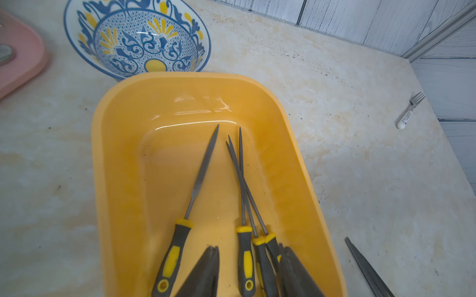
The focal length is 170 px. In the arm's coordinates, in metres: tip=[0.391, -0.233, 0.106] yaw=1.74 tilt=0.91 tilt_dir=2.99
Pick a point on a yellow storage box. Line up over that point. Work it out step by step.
Yellow storage box: at (103, 154)
Spot straight below the gripper: (210, 238)
Error right in the image: about -0.086 m
Error up in the image: about 0.052 m
Image right, in the arm's axes = (cos(yaw), sin(yaw)) = (cos(1.74), sin(1.74)) = (-0.168, 0.986)
Image up, in the arm's axes = (-sin(yaw), cos(yaw)) = (-0.986, -0.168)
Move = error right * image right + error up * image up = -0.086 * (-0.168, 0.986) + 0.052 * (-0.986, -0.168) = (-0.037, -0.094) m
New position = tip + move = (0.391, -0.233) + (-0.037, -0.094) = (0.354, -0.327) m
Length of the move = sqrt((-0.037)^2 + (-0.094)^2) = 0.101 m
Lined up already (within 0.02 m)? 0.101 >= 0.02, so no
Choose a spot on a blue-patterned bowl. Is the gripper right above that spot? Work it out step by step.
Blue-patterned bowl: at (139, 38)
Spot straight below the gripper: (210, 238)
Error right in the image: about -0.102 m
Error up in the image: about 0.204 m
Image right, in the arm's axes = (cos(yaw), sin(yaw)) = (cos(1.74), sin(1.74)) = (-0.168, 0.986)
Image up, in the arm's axes = (-sin(yaw), cos(yaw)) = (-0.986, -0.168)
Move = error right * image right + error up * image up = -0.102 * (-0.168, 0.986) + 0.204 * (-0.986, -0.168) = (-0.184, -0.135) m
New position = tip + move = (0.391, -0.233) + (-0.184, -0.135) = (0.207, -0.368) m
Length of the move = sqrt((-0.184)^2 + (-0.135)^2) = 0.228 m
Lined up (within 0.02 m)? 0.228 >= 0.02, so no
